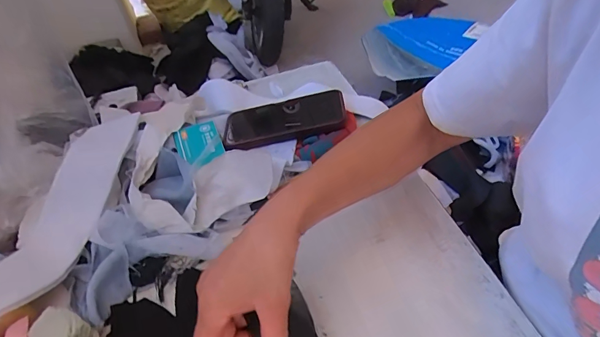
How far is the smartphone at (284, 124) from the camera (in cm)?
51.9
